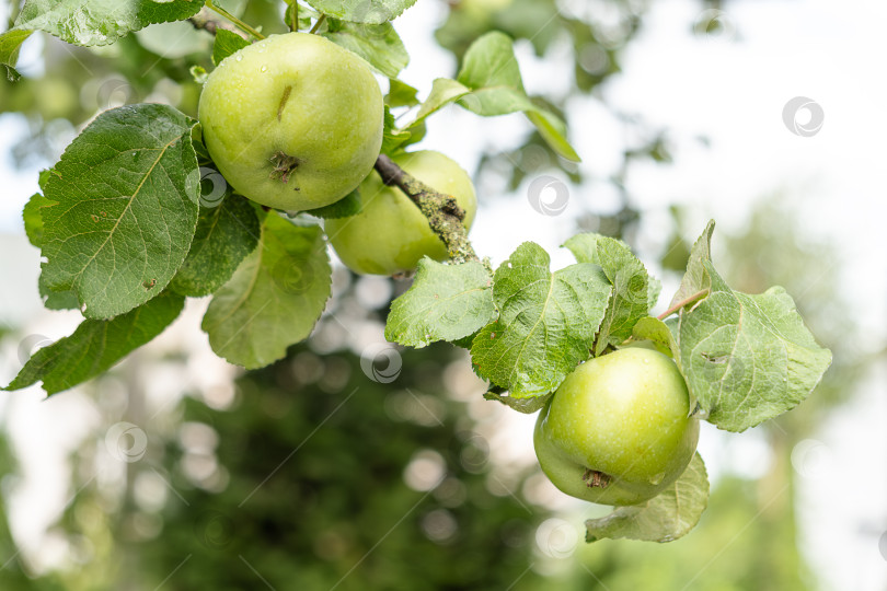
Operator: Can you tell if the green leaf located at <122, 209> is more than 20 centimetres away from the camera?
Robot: yes
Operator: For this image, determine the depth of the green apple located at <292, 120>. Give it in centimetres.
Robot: 35.0 centimetres
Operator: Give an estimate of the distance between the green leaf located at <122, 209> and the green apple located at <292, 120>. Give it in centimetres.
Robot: 6.7 centimetres
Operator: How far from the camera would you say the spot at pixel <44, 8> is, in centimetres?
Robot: 31.8 centimetres
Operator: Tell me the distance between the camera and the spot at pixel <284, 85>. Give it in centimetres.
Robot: 34.7 centimetres
